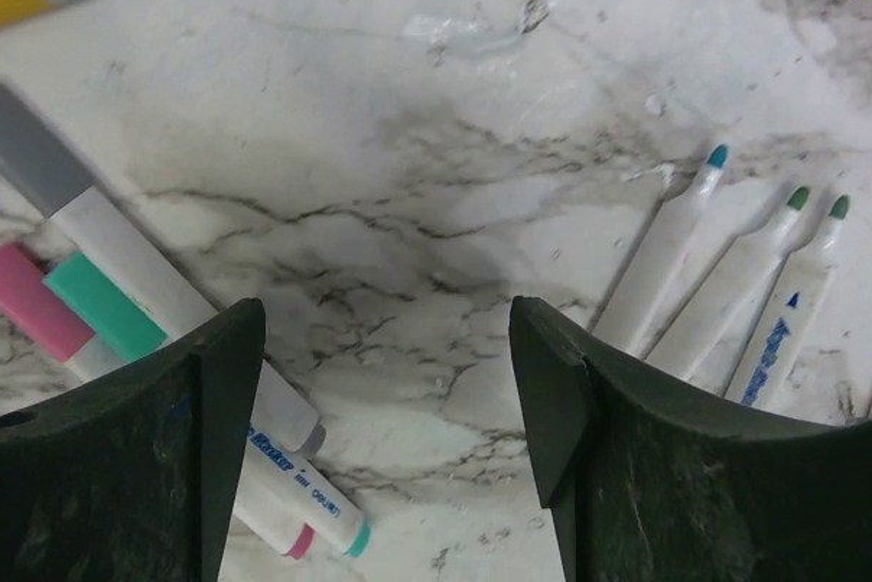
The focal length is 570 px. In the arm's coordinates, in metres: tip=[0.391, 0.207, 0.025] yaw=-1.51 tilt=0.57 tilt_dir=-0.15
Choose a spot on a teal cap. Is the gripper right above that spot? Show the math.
Teal cap: pixel (78, 282)
Going straight down, the gripper lands at: (383, 295)
Error right in the picture ~ -0.074 m
Error up in the picture ~ 0.012 m
Picture right, in the arm's axes = (cos(yaw), sin(yaw)) = (cos(-1.51), sin(-1.51)) = (0.061, -0.998)
Picture up, in the arm's axes = (-sin(yaw), cos(yaw)) = (0.998, 0.061)
Move = error right * picture right + error up * picture up = -0.074 * (0.061, -0.998) + 0.012 * (0.998, 0.061) = (0.007, 0.075) m
New position = tip + move = (0.391, 0.207) + (0.007, 0.075) = (0.398, 0.282) m
Distance to move = sqrt(0.007**2 + 0.075**2) = 0.075 m
Lined up (within 0.02 m)? 0.075 >= 0.02, so no
